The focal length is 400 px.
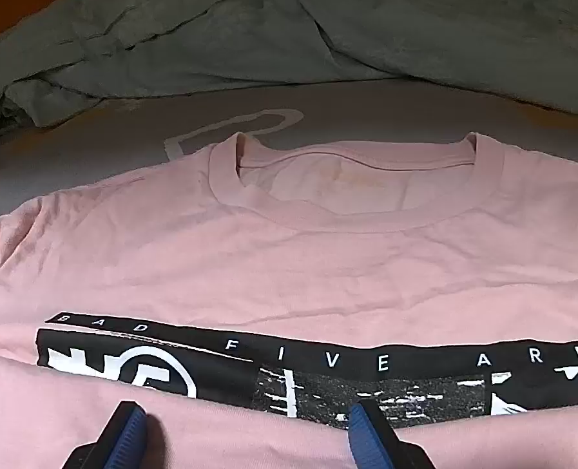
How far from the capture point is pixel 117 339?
13.5 centimetres

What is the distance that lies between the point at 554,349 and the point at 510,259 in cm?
4.8

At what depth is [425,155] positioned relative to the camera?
9.34 inches

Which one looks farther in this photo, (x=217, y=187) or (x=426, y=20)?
(x=426, y=20)

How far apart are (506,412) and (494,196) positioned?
4.86 inches

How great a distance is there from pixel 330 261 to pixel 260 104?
0.267m

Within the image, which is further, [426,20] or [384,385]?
[426,20]

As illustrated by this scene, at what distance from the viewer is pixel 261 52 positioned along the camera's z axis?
17.21 inches

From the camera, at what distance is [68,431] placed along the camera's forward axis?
101 mm

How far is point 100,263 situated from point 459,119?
29.1cm

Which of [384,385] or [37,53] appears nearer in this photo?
[384,385]

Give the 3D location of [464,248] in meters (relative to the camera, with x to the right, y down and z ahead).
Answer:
(0.076, 0.003, 0.161)

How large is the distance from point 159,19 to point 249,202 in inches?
17.89

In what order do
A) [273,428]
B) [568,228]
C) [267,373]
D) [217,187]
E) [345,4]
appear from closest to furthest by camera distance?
[273,428] < [267,373] < [568,228] < [217,187] < [345,4]

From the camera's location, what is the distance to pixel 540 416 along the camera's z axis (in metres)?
0.090

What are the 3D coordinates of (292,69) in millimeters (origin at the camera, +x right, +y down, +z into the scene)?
(8, -190, 429)

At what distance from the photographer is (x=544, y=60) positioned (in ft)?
1.058

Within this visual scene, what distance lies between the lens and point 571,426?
8.5 centimetres

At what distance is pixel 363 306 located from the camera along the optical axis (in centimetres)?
14.1

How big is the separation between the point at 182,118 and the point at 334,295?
0.302 metres

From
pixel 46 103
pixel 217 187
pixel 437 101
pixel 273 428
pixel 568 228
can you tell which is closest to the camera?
pixel 273 428

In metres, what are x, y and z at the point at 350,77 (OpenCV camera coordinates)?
(0.070, -0.177, 0.417)

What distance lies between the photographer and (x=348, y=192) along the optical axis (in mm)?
208
